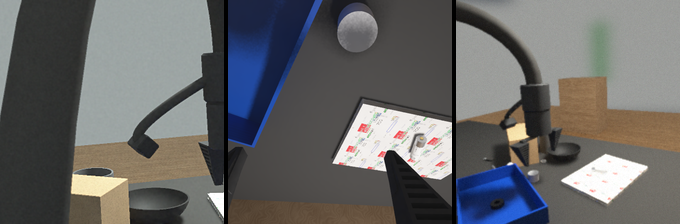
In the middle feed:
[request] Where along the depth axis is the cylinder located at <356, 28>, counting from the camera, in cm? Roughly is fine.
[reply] The cylinder located at <356, 28> appears at a camera distance of 14 centimetres.
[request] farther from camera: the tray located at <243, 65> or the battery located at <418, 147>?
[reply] Of the tray located at <243, 65> and the battery located at <418, 147>, the more remote from the camera is the battery.
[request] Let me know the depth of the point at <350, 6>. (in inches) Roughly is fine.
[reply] From the viewpoint of this photo, the point at <350, 6> is 5 inches away.
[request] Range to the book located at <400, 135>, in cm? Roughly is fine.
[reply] The z-distance from the camera to the book located at <400, 135> is 26 centimetres.
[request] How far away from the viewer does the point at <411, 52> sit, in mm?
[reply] Looking through the camera, the point at <411, 52> is about 176 millimetres away.
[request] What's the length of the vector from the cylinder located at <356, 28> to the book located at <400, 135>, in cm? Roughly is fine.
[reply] The direct distance between the cylinder located at <356, 28> and the book located at <400, 135> works out to 17 centimetres.
